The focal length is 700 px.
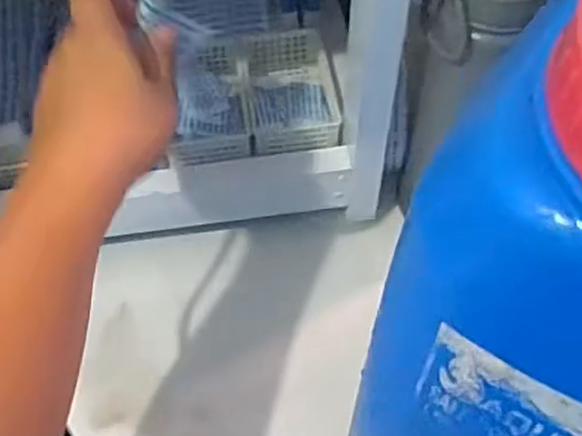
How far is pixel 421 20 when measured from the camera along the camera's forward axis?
51.2 cm

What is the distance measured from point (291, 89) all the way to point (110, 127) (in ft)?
0.957

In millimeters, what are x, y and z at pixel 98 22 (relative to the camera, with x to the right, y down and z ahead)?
(-109, -109, 397)

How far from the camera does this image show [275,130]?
613 millimetres

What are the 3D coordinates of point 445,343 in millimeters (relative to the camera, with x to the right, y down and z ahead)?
(57, 47, 267)

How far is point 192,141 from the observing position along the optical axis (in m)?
0.602

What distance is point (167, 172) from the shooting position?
592 millimetres

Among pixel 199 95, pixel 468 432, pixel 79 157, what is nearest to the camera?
pixel 468 432

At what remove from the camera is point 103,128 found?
1.202 ft

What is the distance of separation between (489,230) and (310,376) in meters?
0.378

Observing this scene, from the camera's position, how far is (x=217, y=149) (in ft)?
1.982

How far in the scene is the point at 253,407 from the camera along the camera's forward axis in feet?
1.822

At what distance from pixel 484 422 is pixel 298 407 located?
290mm

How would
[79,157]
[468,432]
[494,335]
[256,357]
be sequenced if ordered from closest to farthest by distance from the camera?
[494,335], [468,432], [79,157], [256,357]

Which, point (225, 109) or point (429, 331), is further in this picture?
point (225, 109)

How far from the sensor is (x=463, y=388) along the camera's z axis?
0.280 m

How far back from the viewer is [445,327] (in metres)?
0.261

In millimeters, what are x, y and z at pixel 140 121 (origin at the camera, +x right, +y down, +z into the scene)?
(-83, -52, 381)

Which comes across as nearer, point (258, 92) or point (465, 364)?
point (465, 364)

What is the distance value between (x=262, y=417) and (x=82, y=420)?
146 millimetres

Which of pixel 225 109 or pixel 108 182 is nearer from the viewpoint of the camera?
pixel 108 182

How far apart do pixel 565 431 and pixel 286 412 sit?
0.325 m

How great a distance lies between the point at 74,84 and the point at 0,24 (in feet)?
1.125
